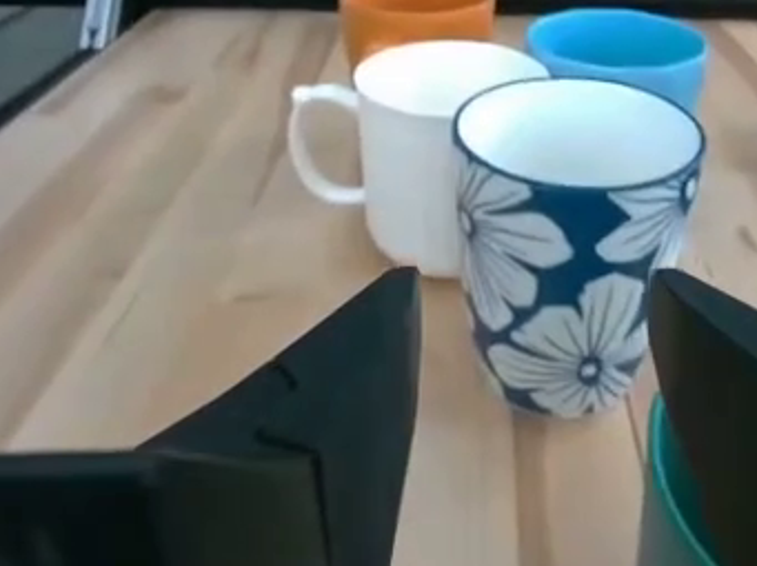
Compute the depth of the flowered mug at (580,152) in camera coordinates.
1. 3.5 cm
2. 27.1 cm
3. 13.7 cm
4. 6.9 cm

2.

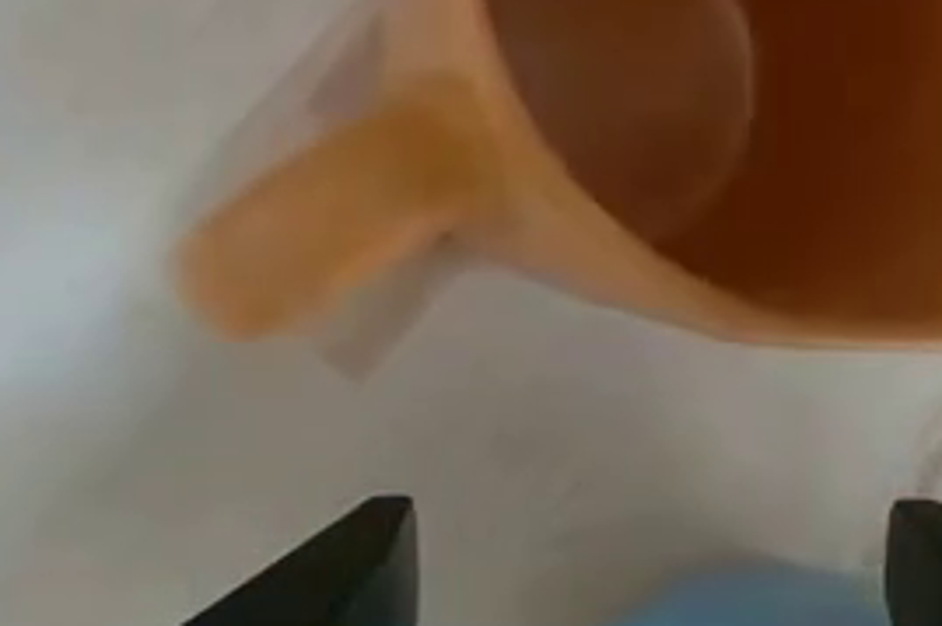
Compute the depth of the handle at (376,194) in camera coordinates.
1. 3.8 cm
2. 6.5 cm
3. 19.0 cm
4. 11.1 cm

4.

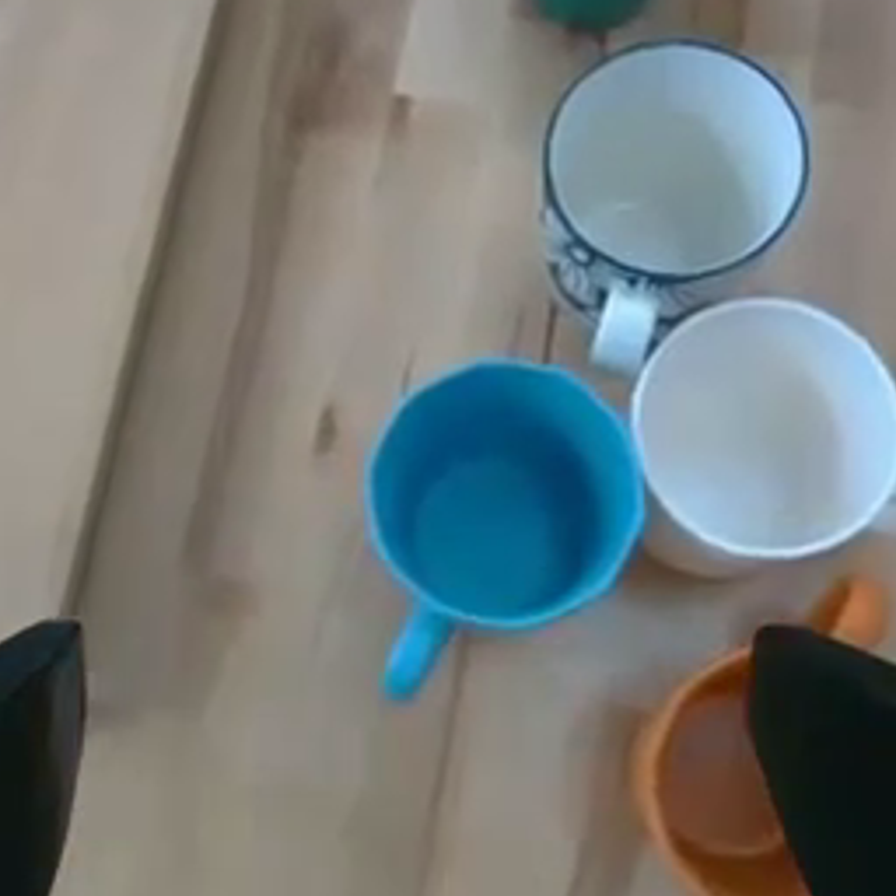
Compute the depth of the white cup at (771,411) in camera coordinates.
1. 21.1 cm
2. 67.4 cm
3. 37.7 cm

3.

